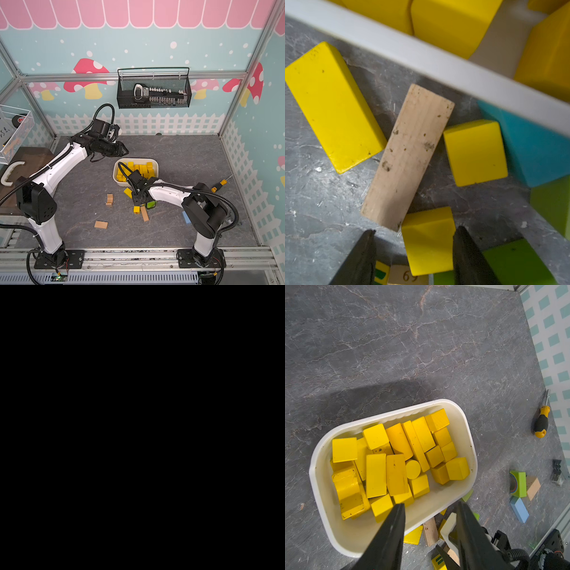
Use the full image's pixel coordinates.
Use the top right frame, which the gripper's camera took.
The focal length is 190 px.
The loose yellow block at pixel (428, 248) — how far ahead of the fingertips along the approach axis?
The loose yellow block at pixel (428, 248) is 0.007 m ahead.
